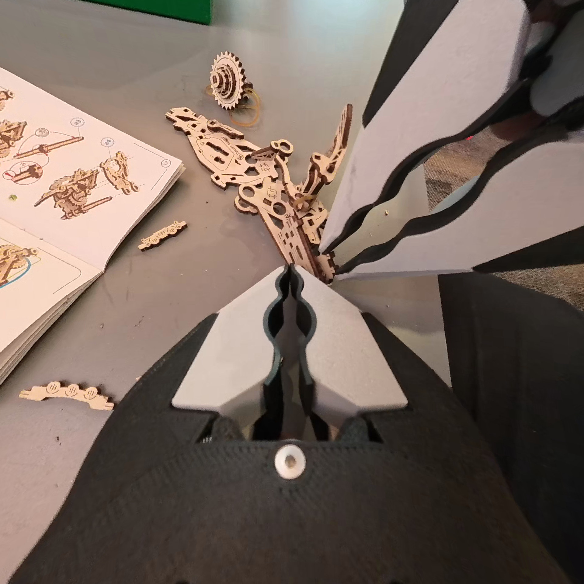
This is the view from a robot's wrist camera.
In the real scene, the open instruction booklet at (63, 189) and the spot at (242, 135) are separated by 12.2 cm, point to point.
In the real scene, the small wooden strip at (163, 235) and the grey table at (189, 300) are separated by 4.5 cm, point to point.
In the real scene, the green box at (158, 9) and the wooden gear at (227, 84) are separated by 12.4 cm, point to point.
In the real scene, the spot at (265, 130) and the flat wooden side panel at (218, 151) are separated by 4.7 cm, point to point.
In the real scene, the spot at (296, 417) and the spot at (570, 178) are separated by 14.5 cm, point to point.
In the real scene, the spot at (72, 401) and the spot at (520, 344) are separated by 29.7 cm, point to point.
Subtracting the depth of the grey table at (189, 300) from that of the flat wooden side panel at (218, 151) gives 3.8 cm.
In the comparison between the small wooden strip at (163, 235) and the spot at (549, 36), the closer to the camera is the spot at (549, 36).
